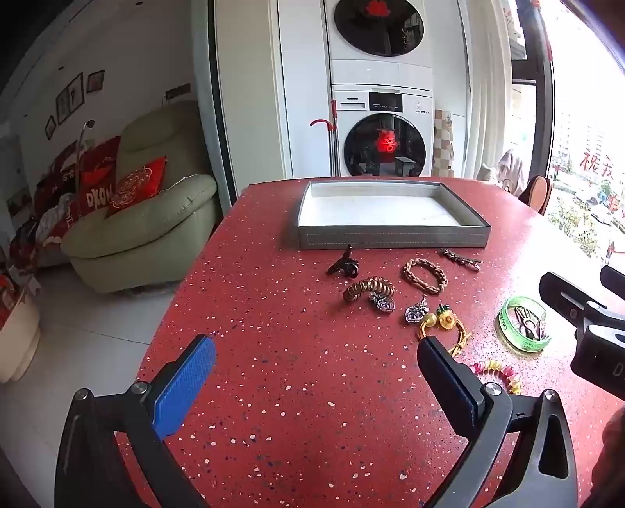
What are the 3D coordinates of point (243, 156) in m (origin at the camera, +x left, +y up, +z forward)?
(0.339, 0.524, 1.025)

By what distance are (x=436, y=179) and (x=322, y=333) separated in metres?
0.590

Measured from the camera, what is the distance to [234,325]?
0.233m

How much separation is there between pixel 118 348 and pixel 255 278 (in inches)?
42.74

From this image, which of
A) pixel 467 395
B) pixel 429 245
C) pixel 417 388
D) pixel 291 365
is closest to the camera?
pixel 467 395

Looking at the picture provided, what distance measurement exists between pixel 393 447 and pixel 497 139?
4.631 feet

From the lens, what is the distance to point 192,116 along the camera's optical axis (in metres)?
1.166

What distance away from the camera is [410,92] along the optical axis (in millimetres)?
1009

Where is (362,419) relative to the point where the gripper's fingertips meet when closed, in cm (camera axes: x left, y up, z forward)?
(-3.4, -7.5, 1.6)

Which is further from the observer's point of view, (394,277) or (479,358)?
(394,277)

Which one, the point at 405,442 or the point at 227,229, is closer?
the point at 405,442

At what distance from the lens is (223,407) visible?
0.526 feet

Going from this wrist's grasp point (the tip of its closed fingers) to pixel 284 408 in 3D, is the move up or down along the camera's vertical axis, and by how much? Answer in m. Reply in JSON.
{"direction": "down", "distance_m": 0.073}

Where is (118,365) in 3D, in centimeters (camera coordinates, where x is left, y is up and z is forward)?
(89.0, -44.5, 75.2)

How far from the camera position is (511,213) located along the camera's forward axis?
1.343 ft

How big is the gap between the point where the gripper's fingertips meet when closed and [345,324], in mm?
99

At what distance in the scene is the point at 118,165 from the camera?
116.1cm

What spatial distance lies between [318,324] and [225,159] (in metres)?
1.092

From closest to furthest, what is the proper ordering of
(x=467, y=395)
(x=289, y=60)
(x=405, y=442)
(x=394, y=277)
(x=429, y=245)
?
(x=467, y=395) → (x=405, y=442) → (x=394, y=277) → (x=429, y=245) → (x=289, y=60)

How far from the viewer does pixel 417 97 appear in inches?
40.25

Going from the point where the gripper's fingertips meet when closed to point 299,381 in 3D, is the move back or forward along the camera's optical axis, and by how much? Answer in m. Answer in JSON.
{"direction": "forward", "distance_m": 0.048}

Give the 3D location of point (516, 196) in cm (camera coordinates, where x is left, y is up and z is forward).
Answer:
(-90.3, 31.6, 76.5)

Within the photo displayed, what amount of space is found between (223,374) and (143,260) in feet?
3.349

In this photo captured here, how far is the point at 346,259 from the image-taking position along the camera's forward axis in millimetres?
274

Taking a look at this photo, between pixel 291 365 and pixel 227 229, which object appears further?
pixel 227 229

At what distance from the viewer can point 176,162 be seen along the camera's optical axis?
1.190 meters

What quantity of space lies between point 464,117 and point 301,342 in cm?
179.1
